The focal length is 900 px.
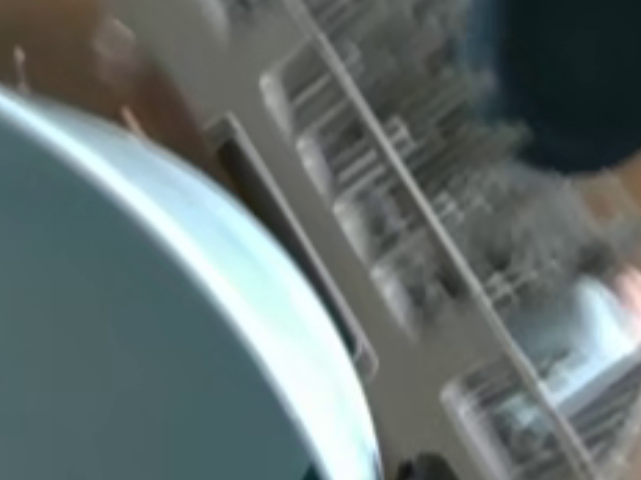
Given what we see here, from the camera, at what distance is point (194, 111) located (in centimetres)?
49.7

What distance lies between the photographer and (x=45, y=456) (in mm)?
137

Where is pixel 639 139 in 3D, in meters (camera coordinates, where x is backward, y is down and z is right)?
(-0.703, -0.081, 0.257)

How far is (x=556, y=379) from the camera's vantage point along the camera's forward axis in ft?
1.815

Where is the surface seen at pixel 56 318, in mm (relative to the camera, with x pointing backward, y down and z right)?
(-131, 11, -37)

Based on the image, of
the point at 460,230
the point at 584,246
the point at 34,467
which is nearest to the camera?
the point at 34,467

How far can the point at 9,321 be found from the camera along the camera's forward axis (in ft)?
0.437

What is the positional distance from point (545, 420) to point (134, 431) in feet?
1.109

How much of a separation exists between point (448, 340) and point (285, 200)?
0.370ft

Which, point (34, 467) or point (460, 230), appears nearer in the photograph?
point (34, 467)

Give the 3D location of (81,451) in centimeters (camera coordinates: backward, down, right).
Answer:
(-13.5, 3.1, -3.4)

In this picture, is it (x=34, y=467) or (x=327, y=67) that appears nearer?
(x=34, y=467)

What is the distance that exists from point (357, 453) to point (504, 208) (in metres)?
0.733

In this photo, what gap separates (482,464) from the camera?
44.5 centimetres

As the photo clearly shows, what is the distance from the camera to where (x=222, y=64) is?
489 mm

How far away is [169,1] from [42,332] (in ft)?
1.309

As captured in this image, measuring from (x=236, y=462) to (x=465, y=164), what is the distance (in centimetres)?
66.1

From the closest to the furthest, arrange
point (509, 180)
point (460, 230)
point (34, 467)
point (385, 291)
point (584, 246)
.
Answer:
point (34, 467) < point (385, 291) < point (460, 230) < point (509, 180) < point (584, 246)

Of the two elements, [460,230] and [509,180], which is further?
[509,180]

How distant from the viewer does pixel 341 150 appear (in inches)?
18.62

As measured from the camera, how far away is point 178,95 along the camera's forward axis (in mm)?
499

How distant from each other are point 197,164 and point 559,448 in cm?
23.4

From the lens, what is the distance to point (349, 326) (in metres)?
0.467
